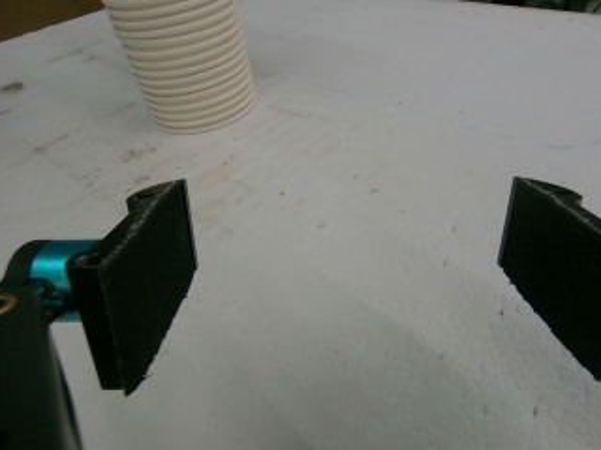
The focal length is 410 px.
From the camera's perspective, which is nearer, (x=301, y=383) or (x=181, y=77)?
(x=301, y=383)

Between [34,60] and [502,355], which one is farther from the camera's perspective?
[34,60]

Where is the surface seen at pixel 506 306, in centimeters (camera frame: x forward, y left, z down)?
(13.6, -7.0, 2.8)

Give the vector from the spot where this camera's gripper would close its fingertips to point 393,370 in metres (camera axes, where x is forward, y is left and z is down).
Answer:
(0.014, -0.016, 0.039)

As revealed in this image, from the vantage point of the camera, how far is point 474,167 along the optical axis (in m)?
0.193

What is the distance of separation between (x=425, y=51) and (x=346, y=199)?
18.0 cm

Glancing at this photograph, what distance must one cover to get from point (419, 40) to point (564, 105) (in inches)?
5.46

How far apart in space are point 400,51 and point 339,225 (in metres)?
0.198

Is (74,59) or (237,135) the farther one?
(74,59)

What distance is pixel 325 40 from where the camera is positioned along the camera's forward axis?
350mm

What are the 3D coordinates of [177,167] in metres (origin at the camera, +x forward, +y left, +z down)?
(0.231, 0.069, -0.032)

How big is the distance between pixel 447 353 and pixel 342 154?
0.399 feet

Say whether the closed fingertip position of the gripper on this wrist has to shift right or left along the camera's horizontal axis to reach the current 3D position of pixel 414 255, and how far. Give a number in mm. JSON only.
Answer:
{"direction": "right", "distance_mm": 32}

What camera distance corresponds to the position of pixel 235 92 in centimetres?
25.6

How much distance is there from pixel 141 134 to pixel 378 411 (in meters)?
0.227

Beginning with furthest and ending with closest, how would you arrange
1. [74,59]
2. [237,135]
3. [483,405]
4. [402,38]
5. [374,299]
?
[74,59], [402,38], [237,135], [374,299], [483,405]

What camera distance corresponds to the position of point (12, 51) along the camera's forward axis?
462mm

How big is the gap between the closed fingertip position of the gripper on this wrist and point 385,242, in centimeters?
5.9

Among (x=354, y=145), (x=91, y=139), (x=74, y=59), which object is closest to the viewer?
(x=354, y=145)

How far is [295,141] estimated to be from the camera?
0.770ft

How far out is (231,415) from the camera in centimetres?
12.3

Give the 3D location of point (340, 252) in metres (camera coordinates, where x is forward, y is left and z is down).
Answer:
(0.166, -0.017, 0.011)

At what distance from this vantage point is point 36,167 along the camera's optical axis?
0.835ft

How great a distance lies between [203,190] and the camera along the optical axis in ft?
0.694

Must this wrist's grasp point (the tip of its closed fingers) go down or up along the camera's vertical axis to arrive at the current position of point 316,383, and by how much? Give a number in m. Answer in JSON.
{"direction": "down", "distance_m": 0.043}

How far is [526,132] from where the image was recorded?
0.209 metres

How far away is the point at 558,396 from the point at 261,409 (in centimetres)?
8.6
